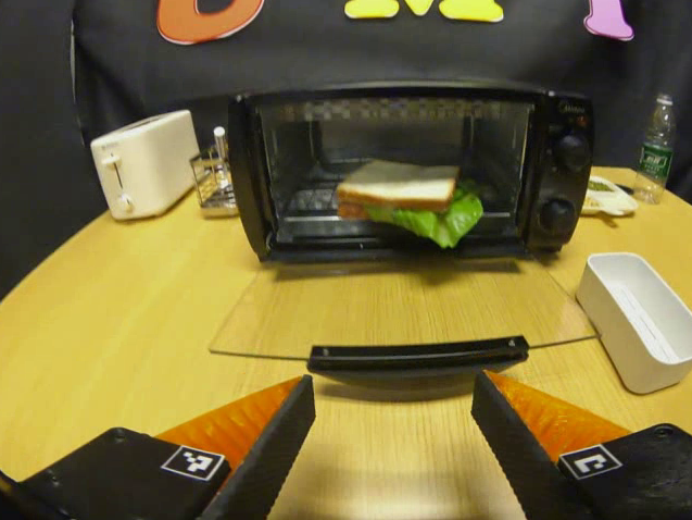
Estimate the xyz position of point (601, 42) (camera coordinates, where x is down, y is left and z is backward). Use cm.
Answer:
(-53.4, -53.6, -45.1)

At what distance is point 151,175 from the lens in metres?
0.442

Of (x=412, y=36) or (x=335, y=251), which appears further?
(x=412, y=36)

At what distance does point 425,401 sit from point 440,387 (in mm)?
16

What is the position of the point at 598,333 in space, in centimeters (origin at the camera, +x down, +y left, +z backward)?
(7.2, -19.6, -21.6)

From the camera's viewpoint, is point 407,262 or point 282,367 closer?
point 282,367

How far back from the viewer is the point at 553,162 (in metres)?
0.247

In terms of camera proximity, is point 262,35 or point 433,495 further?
point 262,35

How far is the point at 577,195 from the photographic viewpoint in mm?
261

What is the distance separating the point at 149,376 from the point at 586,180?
41.9 cm

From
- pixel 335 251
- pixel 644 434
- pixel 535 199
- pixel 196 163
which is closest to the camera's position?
pixel 644 434

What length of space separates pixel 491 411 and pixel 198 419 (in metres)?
0.108

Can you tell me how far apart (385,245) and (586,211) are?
28.5cm

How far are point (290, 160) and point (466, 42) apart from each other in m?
0.469

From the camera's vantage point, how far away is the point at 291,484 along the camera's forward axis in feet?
0.516

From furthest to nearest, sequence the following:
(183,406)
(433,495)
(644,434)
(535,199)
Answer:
(535,199) → (183,406) → (433,495) → (644,434)

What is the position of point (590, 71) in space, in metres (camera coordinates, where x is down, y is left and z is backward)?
(-0.459, -0.512, -0.499)

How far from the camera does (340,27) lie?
510 mm

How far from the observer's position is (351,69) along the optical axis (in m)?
0.554

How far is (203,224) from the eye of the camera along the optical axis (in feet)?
1.467

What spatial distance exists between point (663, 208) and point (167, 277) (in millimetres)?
713

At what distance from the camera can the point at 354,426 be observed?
191 millimetres

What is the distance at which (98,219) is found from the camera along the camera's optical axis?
1.677ft
